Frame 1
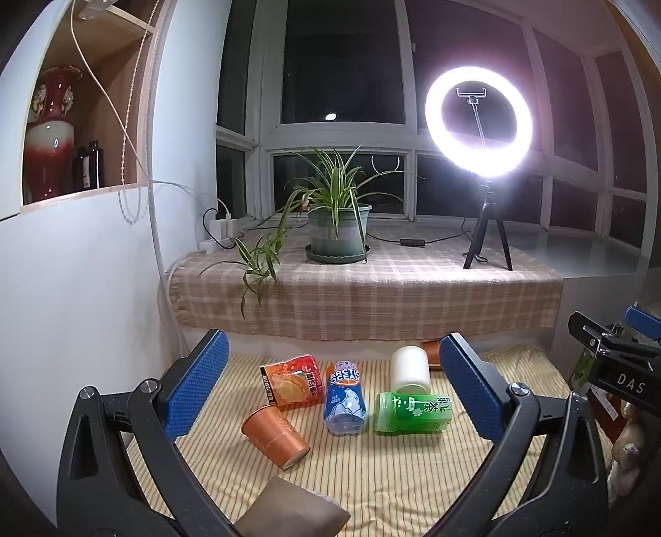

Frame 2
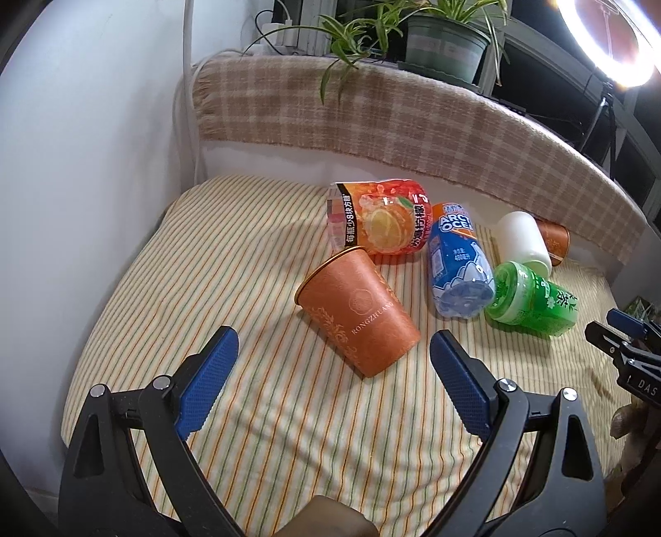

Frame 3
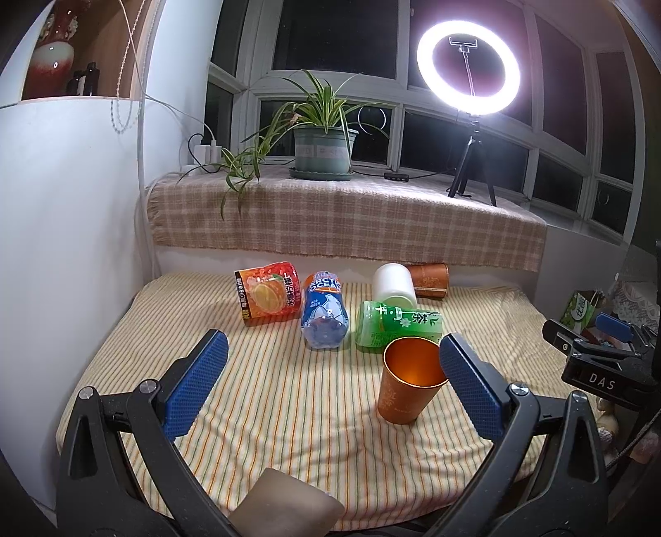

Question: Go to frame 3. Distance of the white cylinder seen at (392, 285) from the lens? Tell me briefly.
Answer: 390 millimeters.

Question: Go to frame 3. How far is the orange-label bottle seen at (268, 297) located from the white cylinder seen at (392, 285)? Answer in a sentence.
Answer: They're about 190 millimeters apart.

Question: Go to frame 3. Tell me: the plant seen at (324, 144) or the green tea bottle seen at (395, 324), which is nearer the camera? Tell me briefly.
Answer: The green tea bottle, by the look of it.

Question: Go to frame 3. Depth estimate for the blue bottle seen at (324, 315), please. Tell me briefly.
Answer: Estimated at 318 millimeters.

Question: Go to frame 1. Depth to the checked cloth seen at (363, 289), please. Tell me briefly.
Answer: Depth: 454 millimeters.

